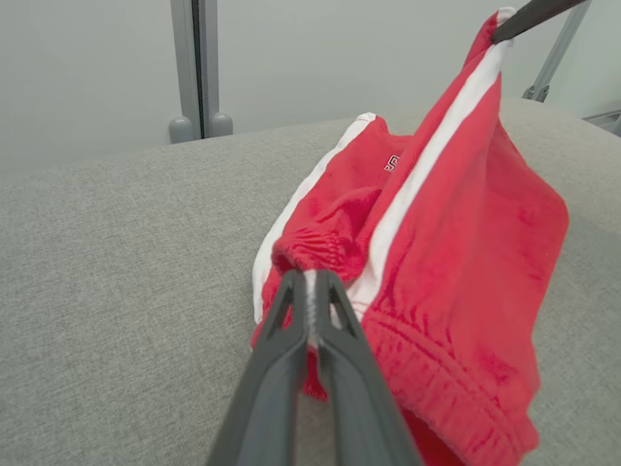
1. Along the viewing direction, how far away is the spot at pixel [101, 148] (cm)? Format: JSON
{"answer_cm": 59.3}
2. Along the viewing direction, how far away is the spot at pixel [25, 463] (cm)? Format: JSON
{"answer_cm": 13.0}
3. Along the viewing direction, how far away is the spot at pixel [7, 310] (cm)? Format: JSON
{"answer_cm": 17.8}
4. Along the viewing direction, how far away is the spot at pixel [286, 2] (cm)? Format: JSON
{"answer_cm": 60.1}
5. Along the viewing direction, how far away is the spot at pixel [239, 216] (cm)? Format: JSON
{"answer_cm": 25.3}
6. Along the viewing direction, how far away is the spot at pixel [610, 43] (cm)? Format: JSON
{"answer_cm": 110.7}
